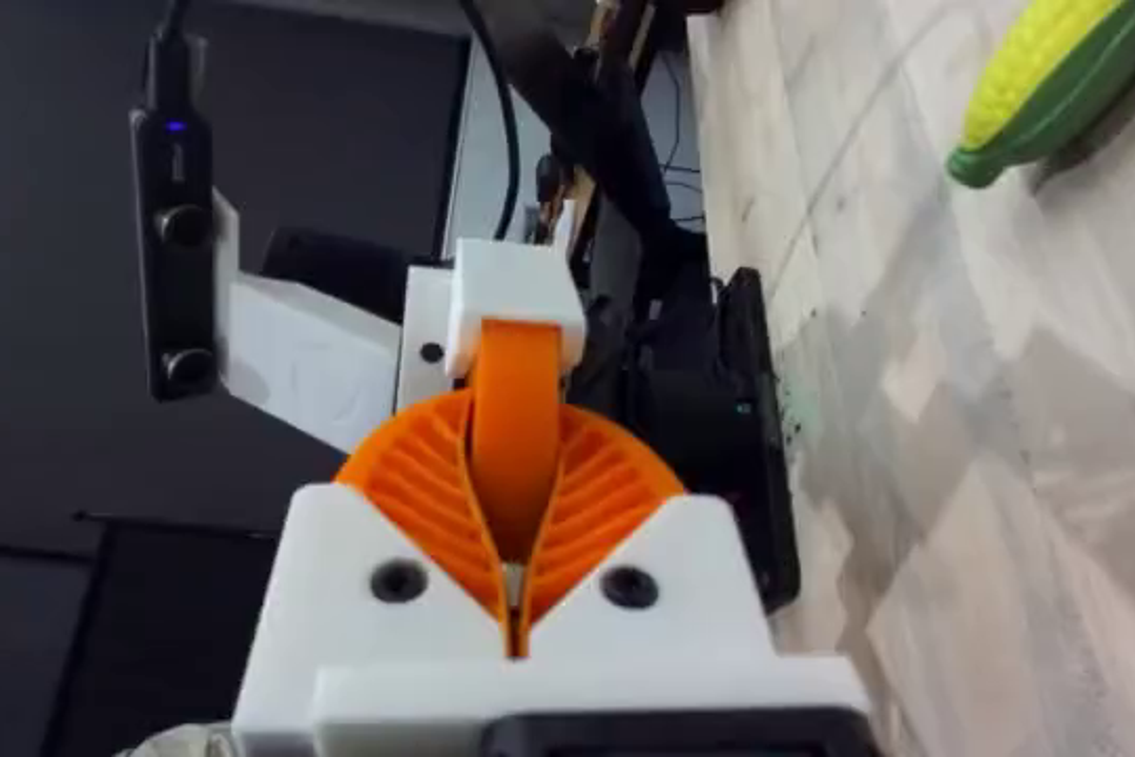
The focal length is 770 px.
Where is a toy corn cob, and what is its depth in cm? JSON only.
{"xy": [1060, 85], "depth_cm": 21.3}
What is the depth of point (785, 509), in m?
0.39
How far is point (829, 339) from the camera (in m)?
0.37
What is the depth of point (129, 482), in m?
2.41
